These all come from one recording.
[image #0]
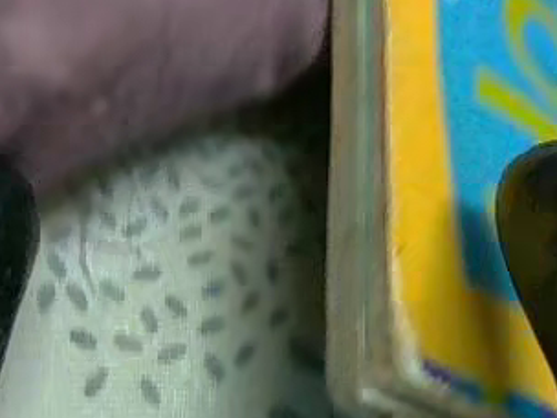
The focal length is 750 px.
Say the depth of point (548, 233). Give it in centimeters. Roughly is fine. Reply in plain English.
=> It's about 9 centimeters away.
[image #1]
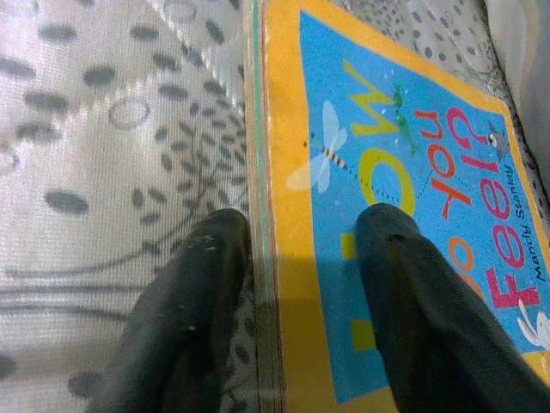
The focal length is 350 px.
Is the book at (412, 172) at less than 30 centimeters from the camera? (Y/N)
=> Y
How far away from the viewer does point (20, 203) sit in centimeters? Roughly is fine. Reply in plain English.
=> About 8 centimeters.
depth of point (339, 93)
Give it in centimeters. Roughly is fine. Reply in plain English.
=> Its depth is about 13 centimeters.
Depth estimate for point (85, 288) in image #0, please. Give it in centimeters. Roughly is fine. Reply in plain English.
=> 12 centimeters.
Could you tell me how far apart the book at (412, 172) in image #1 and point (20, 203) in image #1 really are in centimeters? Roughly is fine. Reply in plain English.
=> About 13 centimeters, straight-line.
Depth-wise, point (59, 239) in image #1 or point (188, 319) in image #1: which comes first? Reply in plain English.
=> Point (188, 319) in image #1 is closer to the camera.
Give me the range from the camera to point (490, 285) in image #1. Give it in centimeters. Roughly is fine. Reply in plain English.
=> 15 centimeters.
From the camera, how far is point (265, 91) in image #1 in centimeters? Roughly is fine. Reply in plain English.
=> Roughly 11 centimeters.
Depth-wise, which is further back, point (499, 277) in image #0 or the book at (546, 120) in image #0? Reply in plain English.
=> The book at (546, 120) in image #0 lies farther out.
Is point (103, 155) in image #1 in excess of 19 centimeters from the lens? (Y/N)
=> N
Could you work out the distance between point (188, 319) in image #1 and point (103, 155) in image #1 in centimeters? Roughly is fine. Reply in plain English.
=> It comes to 6 centimeters.
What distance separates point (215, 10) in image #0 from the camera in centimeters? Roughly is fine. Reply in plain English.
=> Approximately 11 centimeters.
